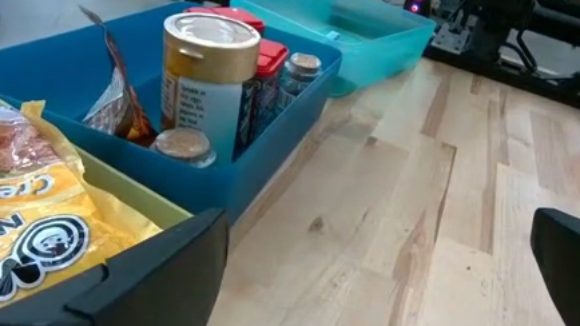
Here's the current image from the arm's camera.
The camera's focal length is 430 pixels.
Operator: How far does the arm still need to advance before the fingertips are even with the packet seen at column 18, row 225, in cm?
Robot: 4 cm forward.
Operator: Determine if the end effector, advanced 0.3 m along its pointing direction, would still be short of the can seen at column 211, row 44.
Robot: No
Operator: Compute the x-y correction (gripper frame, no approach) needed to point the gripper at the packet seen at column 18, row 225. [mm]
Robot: Shift 128 mm left and 23 mm down.
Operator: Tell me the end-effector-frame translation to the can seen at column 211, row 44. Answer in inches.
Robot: It's 3 in left, 1 in up and 6 in forward.
